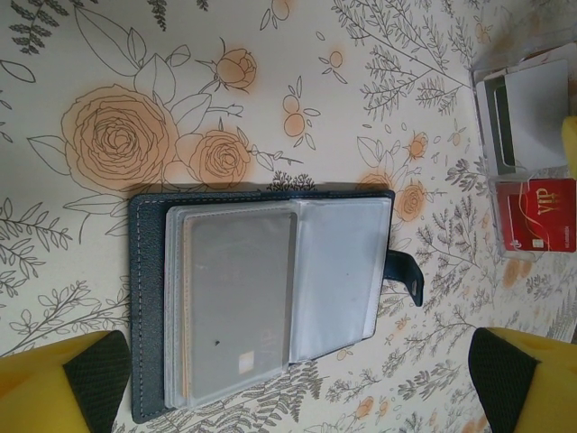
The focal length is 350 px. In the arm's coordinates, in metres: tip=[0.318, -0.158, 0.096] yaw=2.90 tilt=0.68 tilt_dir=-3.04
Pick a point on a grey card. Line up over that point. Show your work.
Grey card: pixel (239, 299)
Spot straight below the gripper: (196, 268)
Gap right in the picture: about 0.019 m
Gap up in the picture: about -0.020 m
Picture right, in the arm's axes = (cos(yaw), sin(yaw)) = (cos(2.90), sin(2.90)) = (-0.971, 0.239)
Picture up, in the arm's axes = (-sin(yaw), cos(yaw)) = (-0.239, -0.971)
Move = gap right * picture right + gap up * picture up = 0.019 * (-0.971, 0.239) + (-0.020) * (-0.239, -0.971) = (-0.014, 0.024) m
Target = tip + move = (0.318, -0.158) + (-0.014, 0.024) = (0.304, -0.134) m
Distance to move = sqrt((-0.014)^2 + 0.024^2) = 0.028 m
Lined up to begin with (within 0.02 m)? 0.028 >= 0.02, so no
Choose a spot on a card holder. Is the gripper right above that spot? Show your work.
Card holder: pixel (148, 307)
Spot straight below the gripper: (196, 268)
Gap right in the picture: about -0.020 m
Gap up in the picture: about -0.013 m
Picture right, in the arm's axes = (cos(yaw), sin(yaw)) = (cos(2.90), sin(2.90)) = (-0.971, 0.239)
Picture up, in the arm's axes = (-sin(yaw), cos(yaw)) = (-0.239, -0.971)
Move = gap right * picture right + gap up * picture up = -0.020 * (-0.971, 0.239) + (-0.013) * (-0.239, -0.971) = (0.023, 0.008) m
Target = tip + move = (0.318, -0.158) + (0.023, 0.008) = (0.341, -0.150) m
Distance to move = sqrt(0.023^2 + 0.008^2) = 0.024 m
Lined up (within 0.02 m)? 0.024 >= 0.02, so no
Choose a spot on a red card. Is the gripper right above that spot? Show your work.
Red card: pixel (538, 225)
Spot straight below the gripper: (196, 268)
Gap right in the picture: about 0.313 m
Gap up in the picture: about -0.031 m (measured in the arm's xy plane; from this camera angle, the point appears above the landing spot)
Picture right, in the arm's axes = (cos(yaw), sin(yaw)) = (cos(2.90), sin(2.90)) = (-0.971, 0.239)
Picture up, in the arm's axes = (-sin(yaw), cos(yaw)) = (-0.239, -0.971)
Move = gap right * picture right + gap up * picture up = 0.313 * (-0.971, 0.239) + (-0.031) * (-0.239, -0.971) = (-0.297, 0.105) m
Target = tip + move = (0.318, -0.158) + (-0.297, 0.105) = (0.021, -0.053) m
Distance to move = sqrt((-0.297)^2 + 0.105^2) = 0.315 m
Lined up (within 0.02 m)? 0.315 >= 0.02, so no
